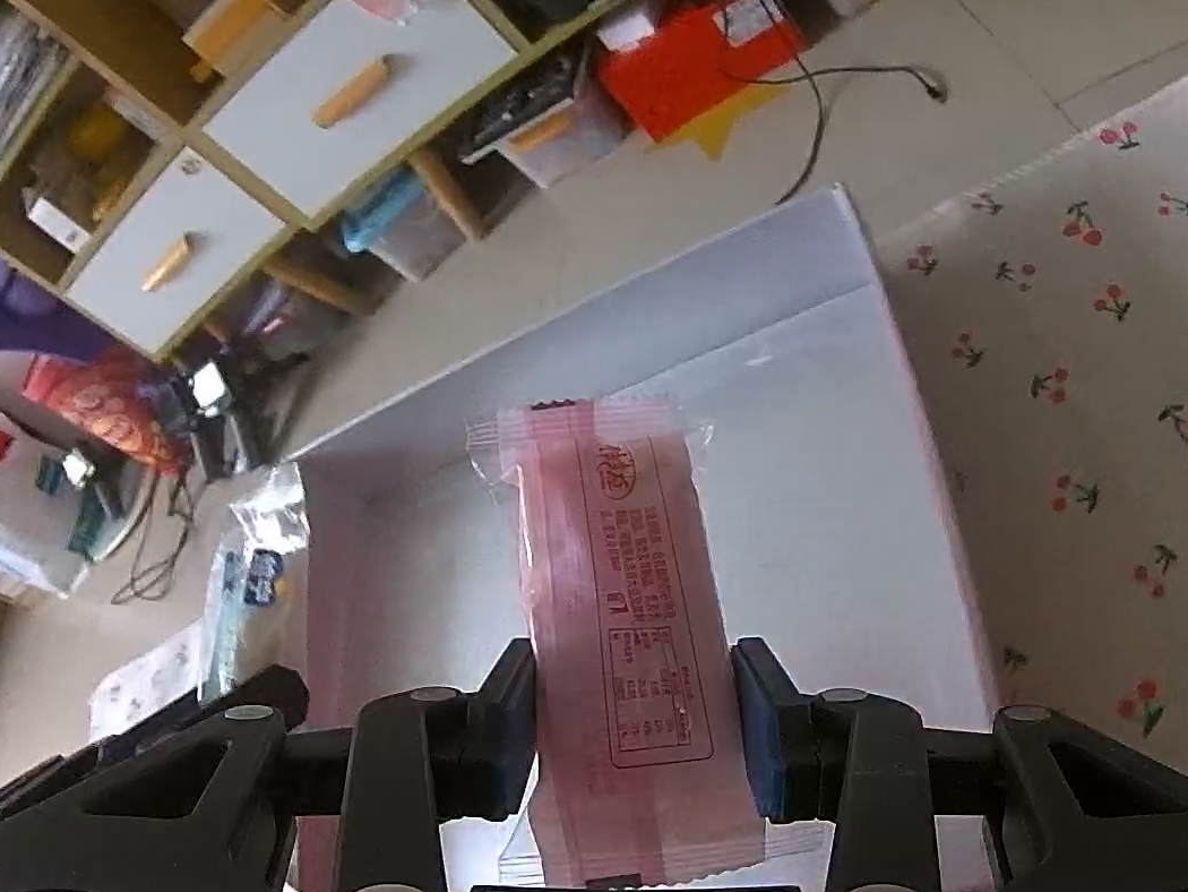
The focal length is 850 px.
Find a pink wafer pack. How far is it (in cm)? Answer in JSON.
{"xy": [638, 739], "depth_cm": 12.0}
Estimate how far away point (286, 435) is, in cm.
119.9
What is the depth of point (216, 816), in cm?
6.5
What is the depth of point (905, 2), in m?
0.849
